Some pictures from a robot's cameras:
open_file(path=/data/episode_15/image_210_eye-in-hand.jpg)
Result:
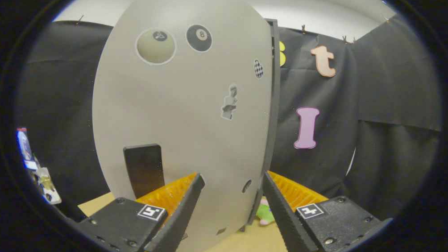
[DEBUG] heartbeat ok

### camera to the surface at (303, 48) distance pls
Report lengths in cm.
76 centimeters

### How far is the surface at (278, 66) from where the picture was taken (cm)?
34 centimeters

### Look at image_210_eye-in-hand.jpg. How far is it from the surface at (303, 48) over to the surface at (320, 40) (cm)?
19 centimeters

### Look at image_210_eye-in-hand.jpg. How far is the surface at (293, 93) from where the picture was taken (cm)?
83 centimeters

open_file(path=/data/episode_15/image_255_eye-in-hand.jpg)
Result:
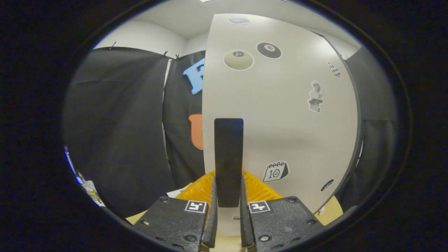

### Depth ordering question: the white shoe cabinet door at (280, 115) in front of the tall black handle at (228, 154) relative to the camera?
nope

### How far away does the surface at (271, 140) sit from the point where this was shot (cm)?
17 centimeters

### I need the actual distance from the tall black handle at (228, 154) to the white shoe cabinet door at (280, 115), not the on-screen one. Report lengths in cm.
11 centimeters

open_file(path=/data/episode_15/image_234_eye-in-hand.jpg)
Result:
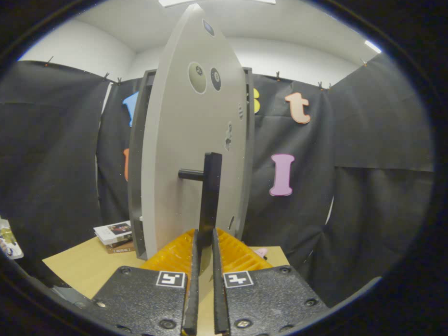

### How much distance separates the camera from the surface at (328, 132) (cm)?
93 centimeters

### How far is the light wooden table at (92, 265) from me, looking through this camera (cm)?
39 centimeters

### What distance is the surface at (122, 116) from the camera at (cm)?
98 centimeters

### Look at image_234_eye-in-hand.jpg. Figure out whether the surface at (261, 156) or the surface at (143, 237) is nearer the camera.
the surface at (143, 237)

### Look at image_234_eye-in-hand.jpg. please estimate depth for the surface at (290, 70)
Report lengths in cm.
96 centimeters

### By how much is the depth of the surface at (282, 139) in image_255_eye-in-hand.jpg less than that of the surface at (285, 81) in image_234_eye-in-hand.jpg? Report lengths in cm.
77 centimeters

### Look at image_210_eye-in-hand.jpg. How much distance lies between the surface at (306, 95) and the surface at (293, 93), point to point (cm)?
9 centimeters

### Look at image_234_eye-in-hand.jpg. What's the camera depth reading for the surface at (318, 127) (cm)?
94 centimeters

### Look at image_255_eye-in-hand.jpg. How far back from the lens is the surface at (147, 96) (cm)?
88 centimeters

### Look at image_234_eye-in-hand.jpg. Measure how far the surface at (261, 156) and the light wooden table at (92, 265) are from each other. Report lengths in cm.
120 centimeters

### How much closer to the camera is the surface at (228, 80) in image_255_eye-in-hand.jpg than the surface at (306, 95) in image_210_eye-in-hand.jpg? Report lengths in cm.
64 centimeters

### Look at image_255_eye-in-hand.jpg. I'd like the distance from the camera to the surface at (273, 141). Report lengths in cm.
17 centimeters

